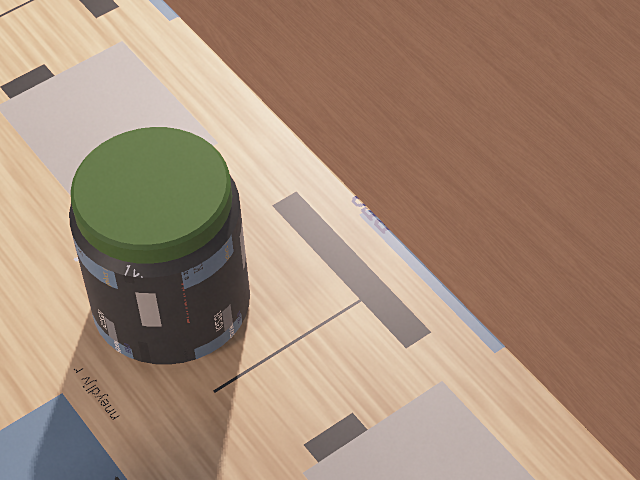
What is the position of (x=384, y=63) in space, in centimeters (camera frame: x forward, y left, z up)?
(224.3, -9.3, 25.3)

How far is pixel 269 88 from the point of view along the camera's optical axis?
2.22m

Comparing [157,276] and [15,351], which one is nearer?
[157,276]

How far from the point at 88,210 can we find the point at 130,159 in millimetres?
38

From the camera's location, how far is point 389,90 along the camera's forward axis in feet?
7.25

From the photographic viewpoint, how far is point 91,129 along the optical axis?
967mm

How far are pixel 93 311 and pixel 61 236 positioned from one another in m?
0.08

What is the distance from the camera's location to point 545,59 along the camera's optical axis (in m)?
2.24

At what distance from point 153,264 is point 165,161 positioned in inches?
2.26

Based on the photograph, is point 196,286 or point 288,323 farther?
point 288,323

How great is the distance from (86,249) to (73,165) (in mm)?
162

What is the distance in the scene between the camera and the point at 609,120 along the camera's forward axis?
7.097ft

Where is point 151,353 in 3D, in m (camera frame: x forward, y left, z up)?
(0.844, 0.091, -0.061)

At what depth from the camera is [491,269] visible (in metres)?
2.01

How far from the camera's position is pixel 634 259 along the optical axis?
2.02 metres

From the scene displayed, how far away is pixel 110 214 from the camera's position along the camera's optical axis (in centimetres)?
78.9

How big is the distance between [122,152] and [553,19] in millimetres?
1563

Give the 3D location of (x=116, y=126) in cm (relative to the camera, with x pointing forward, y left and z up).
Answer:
(96.8, 12.6, 7.0)

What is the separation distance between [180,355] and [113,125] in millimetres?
188

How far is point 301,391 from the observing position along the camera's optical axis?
0.85 metres

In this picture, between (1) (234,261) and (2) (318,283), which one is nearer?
(1) (234,261)
